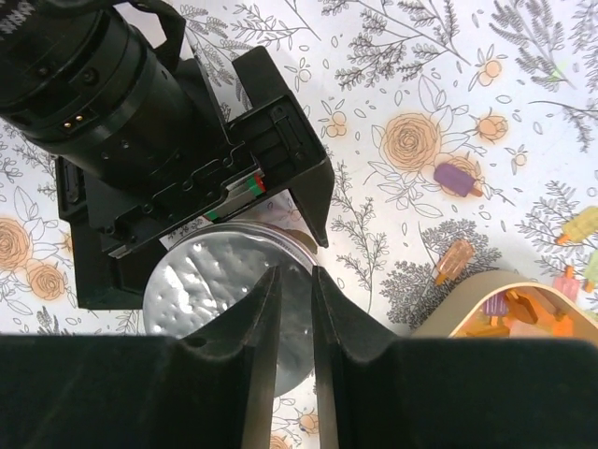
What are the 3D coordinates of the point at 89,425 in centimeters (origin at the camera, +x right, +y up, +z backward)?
(-1.8, -1.6, -3.0)

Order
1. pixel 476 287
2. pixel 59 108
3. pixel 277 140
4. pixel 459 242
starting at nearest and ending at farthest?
pixel 59 108, pixel 277 140, pixel 476 287, pixel 459 242

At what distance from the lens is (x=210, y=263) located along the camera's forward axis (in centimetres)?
16.1

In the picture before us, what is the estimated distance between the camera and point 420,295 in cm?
26.4

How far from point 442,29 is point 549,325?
0.688 feet

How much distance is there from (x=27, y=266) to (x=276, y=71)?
0.233 meters

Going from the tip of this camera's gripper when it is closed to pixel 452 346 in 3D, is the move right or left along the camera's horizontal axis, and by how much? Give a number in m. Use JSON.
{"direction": "right", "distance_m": 0.016}

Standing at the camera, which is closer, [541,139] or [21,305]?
[541,139]

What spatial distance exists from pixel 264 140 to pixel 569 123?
0.214 metres

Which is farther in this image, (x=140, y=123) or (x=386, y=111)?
(x=386, y=111)

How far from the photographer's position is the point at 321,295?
0.354 ft

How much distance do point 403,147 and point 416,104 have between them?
30mm

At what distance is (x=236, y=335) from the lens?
0.262 ft

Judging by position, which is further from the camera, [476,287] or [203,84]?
[476,287]

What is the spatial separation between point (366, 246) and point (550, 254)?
13.1 centimetres

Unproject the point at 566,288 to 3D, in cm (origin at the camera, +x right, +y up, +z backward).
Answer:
(19.0, -4.2, -25.7)

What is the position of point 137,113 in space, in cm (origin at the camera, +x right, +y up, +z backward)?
(-6.1, 4.3, -13.7)

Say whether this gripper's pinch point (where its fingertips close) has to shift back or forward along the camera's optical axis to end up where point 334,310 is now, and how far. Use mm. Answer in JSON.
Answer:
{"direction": "back", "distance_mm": 53}

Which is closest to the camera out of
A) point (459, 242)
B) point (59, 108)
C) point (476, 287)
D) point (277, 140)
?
point (59, 108)

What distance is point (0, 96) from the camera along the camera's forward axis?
0.111m

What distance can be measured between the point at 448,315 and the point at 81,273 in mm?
217

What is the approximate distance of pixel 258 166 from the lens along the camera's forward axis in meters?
0.155

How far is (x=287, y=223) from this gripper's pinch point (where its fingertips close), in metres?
0.114

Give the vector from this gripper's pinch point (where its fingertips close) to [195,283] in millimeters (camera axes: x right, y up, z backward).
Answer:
(-45, -5, -14)

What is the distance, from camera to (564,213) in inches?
9.98

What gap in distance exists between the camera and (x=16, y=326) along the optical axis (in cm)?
27.7

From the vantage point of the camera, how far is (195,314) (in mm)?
165
